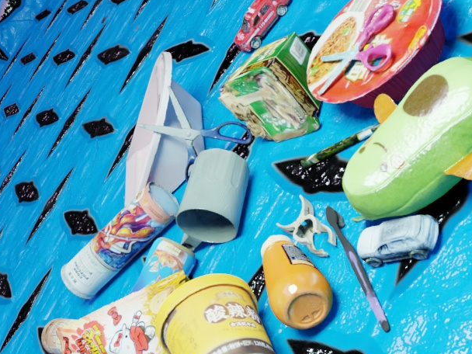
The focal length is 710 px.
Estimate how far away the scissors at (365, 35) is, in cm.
83.3
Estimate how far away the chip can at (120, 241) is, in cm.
112.3
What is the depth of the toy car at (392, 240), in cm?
71.1
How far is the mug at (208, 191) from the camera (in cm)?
98.2
